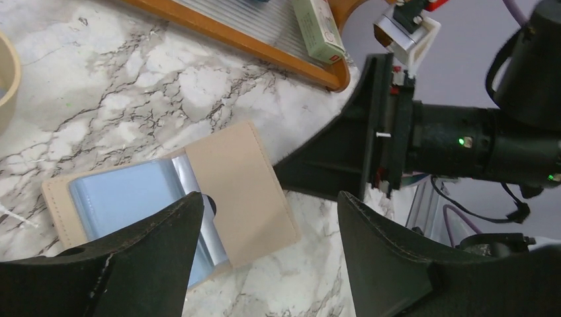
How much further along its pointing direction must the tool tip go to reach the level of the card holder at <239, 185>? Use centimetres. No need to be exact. 4 cm forward.
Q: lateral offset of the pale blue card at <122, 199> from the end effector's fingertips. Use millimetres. Roughly 103 mm to the left.
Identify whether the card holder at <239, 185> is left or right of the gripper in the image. The answer is left.
